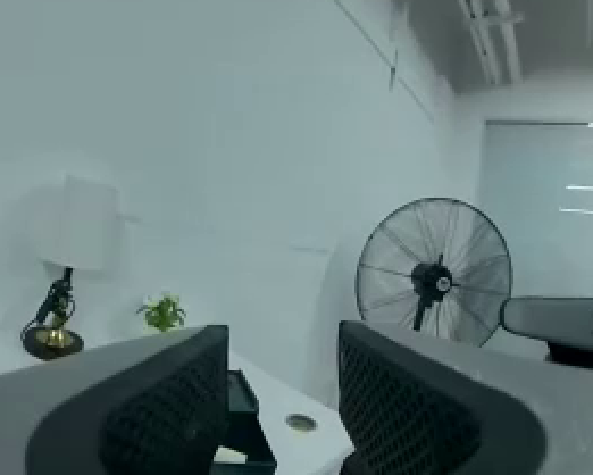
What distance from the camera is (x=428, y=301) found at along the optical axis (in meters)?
1.677

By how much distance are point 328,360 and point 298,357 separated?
0.288 m

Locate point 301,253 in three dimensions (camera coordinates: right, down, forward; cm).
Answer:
(1.9, 6.8, 146.5)

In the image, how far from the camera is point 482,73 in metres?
2.801

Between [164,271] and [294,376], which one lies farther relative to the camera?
[294,376]

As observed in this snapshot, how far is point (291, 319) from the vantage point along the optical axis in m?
1.498

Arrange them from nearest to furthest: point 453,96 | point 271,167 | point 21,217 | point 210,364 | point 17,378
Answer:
point 17,378 → point 210,364 → point 21,217 → point 271,167 → point 453,96

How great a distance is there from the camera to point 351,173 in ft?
5.447

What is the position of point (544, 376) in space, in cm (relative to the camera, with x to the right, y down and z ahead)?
(5.9, 3.6, 7.4)

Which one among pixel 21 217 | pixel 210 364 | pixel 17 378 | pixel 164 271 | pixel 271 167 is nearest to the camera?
pixel 17 378

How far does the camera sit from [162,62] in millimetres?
815

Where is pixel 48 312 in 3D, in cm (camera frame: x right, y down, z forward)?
(-52.4, 18.5, 66.0)

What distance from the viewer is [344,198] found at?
1.655 m

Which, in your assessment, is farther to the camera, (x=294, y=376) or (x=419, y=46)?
(x=419, y=46)

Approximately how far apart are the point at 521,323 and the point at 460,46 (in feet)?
11.967

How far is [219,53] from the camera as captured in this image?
0.946 m

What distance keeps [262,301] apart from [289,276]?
0.547 feet

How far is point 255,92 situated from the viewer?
3.589ft

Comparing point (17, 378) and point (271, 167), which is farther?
point (271, 167)

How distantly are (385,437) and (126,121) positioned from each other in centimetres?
90.0

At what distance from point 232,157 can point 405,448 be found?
106.9 centimetres

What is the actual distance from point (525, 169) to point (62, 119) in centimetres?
321.2

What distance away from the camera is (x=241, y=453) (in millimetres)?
546
